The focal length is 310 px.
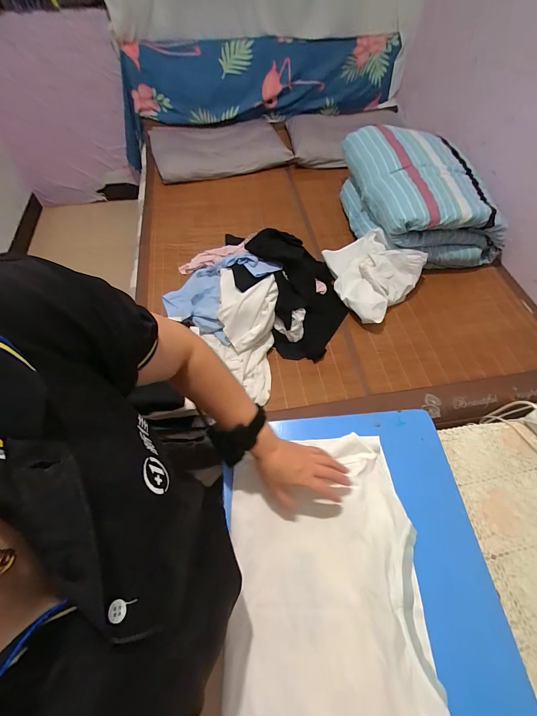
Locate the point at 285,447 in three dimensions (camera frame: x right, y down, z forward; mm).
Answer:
(26, 134, 464)

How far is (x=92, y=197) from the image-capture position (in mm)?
2306

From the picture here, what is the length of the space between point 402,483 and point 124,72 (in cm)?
229.6

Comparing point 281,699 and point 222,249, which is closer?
point 281,699

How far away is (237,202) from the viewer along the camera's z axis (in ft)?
5.049

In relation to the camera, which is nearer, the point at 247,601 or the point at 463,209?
the point at 247,601

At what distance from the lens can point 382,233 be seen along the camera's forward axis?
116.8 cm

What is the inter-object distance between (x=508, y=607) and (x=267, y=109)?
2.301 metres

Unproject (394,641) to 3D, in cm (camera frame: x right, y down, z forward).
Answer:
(16.8, 37.8, 41.2)

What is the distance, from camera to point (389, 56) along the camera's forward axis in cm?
173.5

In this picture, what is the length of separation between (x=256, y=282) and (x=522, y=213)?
3.693ft

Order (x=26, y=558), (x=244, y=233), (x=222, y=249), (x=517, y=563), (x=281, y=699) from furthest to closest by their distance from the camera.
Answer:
(x=244, y=233) > (x=222, y=249) > (x=517, y=563) > (x=281, y=699) > (x=26, y=558)

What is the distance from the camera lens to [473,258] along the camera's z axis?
47.87 inches

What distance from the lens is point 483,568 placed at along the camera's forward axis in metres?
0.494

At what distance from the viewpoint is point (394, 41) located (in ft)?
5.318

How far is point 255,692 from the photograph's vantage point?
388mm

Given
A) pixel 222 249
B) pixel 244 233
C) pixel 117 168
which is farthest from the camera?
pixel 117 168

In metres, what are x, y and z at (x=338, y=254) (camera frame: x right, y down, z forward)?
(0.288, -0.426, 1.268)

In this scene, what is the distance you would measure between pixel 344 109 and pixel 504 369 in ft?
6.255

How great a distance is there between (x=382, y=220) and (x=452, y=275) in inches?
15.74

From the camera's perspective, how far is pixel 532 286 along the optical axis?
1234 millimetres

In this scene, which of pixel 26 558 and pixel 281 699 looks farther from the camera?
pixel 281 699

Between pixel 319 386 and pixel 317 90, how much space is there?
1.812 m
